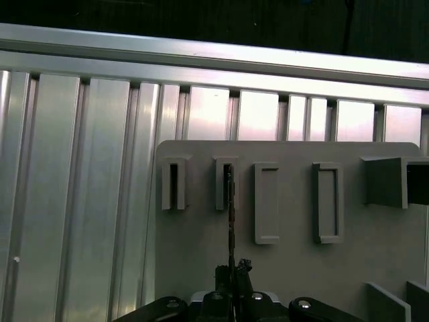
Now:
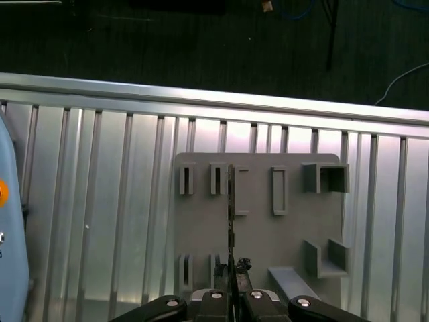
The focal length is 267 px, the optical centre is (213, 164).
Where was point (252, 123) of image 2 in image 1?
[280, 94]
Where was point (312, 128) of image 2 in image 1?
[375, 103]
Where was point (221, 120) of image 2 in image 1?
[232, 89]
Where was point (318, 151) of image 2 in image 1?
[386, 140]
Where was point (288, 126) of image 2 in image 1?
[337, 99]
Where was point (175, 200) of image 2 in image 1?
[158, 219]
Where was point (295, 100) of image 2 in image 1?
[348, 59]
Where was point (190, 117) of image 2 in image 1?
[181, 84]
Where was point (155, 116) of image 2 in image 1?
[126, 82]
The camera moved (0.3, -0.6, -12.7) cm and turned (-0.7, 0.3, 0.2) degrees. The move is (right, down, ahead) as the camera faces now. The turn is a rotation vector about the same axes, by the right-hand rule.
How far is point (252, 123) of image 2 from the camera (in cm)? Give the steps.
Match in image 1: (280, 94)
Lens distortion: small
Corrected for the turn = (280, 94) rotated by (0.7, -0.3, -0.2) degrees = (278, 90)
Shift in y = 90 − 123 = -33 px
Pixels from centre = 90 − 164 = -74 px
Depth = (focal length × move down − pixels from centre × move ahead) ÷ shift = (267 × (-0.6) − (-74) × (-12.7)) ÷ (-33) = (-160.2 − 939.8) ÷ (-33) = -1100 ÷ (-33) = 33.3 cm
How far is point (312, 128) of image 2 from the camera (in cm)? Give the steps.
Match in image 1: (375, 103)
Lens distortion: small
Corrected for the turn = (375, 103) rotated by (0.7, -0.3, -0.2) degrees = (373, 99)
Shift in x = 373 − 312 = 61 px
Pixels from centre = 373 − 213 = 160 px
Depth = (focal length × move right − pixels from centre × move ahead) ÷ shift = (267 × 0.3 − 160 × (-12.7)) ÷ 61 = (80.1 − (-2032)) ÷ 61 = 2112.1 ÷ 61 = 34.6 cm
